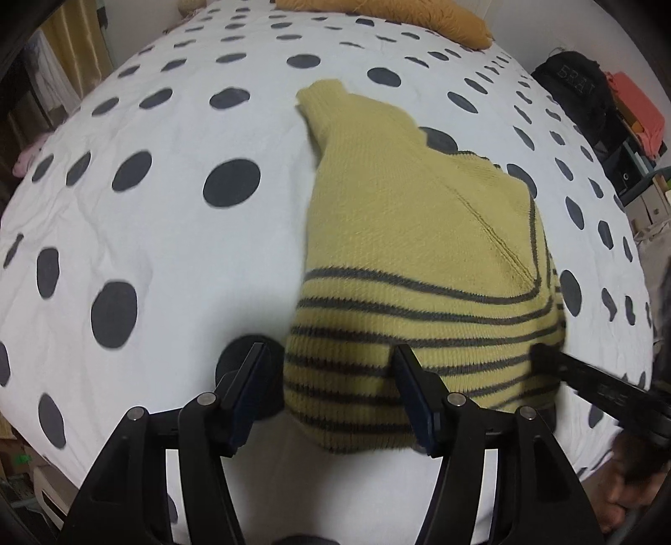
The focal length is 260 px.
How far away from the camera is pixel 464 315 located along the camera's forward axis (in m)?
0.150

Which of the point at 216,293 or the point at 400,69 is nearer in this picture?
the point at 216,293

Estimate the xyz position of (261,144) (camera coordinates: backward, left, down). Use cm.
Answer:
(-23.8, 7.2, -14.4)

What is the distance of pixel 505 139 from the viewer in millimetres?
298

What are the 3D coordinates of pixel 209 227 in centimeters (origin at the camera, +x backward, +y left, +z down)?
(-20.0, 10.3, -4.6)

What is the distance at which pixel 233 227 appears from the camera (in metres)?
0.203

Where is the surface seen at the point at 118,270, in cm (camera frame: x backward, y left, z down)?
(-17.9, 19.6, -1.0)

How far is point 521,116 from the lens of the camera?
1.155ft

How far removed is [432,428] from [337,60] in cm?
49.1

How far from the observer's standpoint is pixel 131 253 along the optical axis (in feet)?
0.607

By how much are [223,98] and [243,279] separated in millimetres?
268

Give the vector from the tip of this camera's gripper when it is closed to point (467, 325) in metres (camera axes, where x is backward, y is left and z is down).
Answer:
(-0.018, -0.089, -0.007)

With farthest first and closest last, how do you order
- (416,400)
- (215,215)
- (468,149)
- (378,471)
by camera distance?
(468,149) > (215,215) > (378,471) > (416,400)

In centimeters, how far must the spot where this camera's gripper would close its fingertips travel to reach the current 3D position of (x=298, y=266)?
8.6

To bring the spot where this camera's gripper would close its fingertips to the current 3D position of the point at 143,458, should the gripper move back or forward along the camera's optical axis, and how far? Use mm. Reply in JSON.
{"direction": "back", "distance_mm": 86}

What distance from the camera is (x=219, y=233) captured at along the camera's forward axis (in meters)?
0.200

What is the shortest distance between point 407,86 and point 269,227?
1.083ft

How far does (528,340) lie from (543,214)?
216mm

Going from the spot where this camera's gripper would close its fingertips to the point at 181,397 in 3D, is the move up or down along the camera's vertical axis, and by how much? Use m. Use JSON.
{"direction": "down", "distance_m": 0.051}

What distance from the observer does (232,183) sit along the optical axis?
0.217 meters

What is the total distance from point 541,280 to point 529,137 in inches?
14.71

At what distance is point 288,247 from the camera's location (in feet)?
0.668

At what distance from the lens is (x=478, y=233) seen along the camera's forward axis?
0.172 m

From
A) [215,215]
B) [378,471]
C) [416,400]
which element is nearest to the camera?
[416,400]

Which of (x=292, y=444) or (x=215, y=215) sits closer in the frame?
(x=292, y=444)

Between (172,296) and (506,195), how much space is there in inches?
12.22
